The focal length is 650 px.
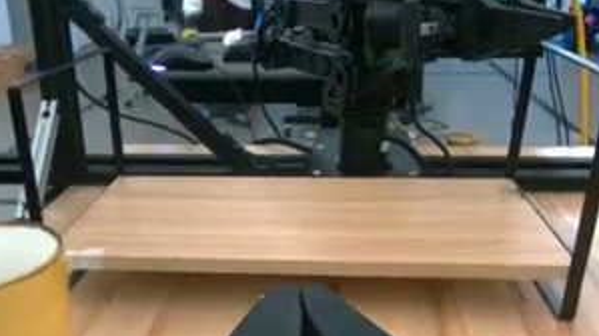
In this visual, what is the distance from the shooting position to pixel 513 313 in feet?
1.66

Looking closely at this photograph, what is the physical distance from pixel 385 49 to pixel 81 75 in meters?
0.36

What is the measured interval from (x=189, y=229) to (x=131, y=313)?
87mm

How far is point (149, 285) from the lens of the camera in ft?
1.78

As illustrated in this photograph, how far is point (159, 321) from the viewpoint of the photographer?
48.8cm

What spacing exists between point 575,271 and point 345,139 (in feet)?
1.09

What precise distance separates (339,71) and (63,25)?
0.32 m

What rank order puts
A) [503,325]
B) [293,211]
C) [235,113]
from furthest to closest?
[235,113], [293,211], [503,325]

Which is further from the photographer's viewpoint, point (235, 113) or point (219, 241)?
point (235, 113)

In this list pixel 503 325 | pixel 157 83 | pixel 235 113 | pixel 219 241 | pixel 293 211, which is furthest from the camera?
pixel 235 113

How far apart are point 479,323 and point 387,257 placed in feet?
0.27

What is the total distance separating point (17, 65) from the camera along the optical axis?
4904 mm

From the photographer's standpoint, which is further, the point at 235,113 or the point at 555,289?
the point at 235,113

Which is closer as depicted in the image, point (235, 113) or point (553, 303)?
point (553, 303)

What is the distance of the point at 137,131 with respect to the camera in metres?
0.81

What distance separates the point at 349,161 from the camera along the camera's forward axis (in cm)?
75.9

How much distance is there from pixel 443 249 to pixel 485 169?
0.31 metres

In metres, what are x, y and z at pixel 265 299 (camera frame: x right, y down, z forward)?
(-0.005, 0.020, 0.098)

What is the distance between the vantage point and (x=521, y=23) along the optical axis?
1.893 ft

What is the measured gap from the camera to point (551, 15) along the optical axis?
1.885 ft

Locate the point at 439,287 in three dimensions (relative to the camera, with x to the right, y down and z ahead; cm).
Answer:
(11.4, 9.9, 54.3)

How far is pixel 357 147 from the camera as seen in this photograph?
2.482 feet

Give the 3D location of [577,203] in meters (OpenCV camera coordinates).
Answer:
(0.297, 0.039, 0.726)
